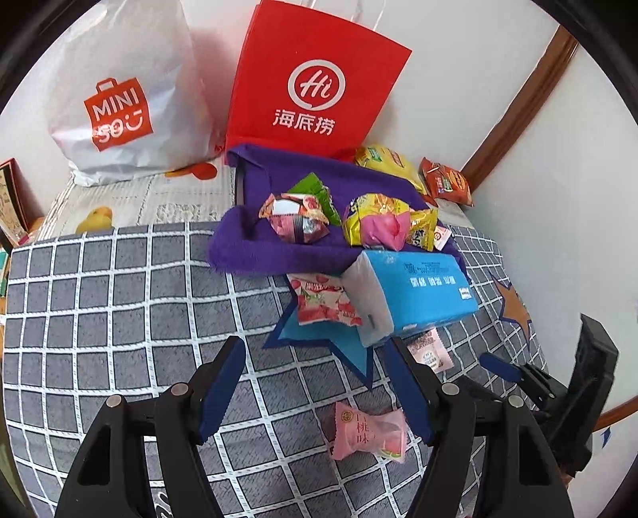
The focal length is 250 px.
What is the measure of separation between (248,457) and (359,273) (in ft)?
0.652

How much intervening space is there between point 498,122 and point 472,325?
61.4 cm

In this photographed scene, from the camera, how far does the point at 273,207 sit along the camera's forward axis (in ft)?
0.778

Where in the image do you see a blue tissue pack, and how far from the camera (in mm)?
[415, 295], 224 mm

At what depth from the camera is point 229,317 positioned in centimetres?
21.1

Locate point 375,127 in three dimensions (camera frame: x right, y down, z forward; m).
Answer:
(0.135, -0.331, 0.458)

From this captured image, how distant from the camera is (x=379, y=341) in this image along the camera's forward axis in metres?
0.226

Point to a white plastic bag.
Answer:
[120, 100]

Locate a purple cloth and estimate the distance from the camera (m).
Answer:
(255,247), 0.220 m

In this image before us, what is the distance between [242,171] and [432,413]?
13.83 inches

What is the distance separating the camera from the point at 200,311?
204 mm

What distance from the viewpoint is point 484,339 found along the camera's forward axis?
1.021 feet

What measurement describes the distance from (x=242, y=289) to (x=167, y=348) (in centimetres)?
9.2

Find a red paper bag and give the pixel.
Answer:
(315, 84)

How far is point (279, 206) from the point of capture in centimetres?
23.4

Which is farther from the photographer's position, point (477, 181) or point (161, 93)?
point (477, 181)

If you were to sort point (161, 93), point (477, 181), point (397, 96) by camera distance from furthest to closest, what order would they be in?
point (477, 181)
point (397, 96)
point (161, 93)

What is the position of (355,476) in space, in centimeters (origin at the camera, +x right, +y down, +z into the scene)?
(3.5, 17.1, 15.7)

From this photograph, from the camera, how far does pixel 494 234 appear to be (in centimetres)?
58.4

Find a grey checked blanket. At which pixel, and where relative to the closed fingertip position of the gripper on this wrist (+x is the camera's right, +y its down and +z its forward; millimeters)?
(120,303), offset (-179, -10, 43)

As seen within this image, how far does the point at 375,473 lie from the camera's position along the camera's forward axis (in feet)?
0.527

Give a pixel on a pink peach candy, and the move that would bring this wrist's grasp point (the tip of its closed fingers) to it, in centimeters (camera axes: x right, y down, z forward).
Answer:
(369, 436), offset (4.4, 9.3, 3.1)

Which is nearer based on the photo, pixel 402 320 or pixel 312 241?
pixel 402 320
